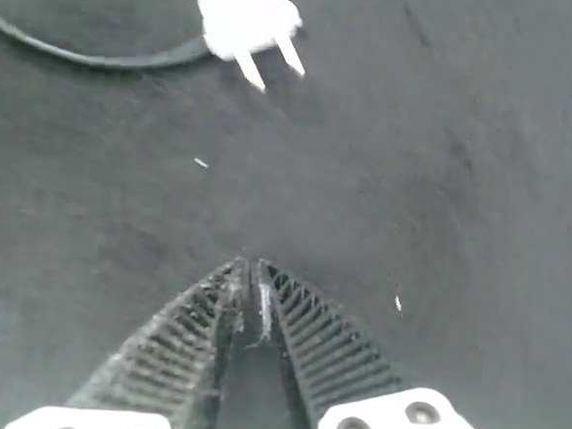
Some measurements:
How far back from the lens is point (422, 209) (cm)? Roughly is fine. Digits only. 15
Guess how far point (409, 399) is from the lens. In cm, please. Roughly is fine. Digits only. 8
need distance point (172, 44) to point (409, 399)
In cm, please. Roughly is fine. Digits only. 11
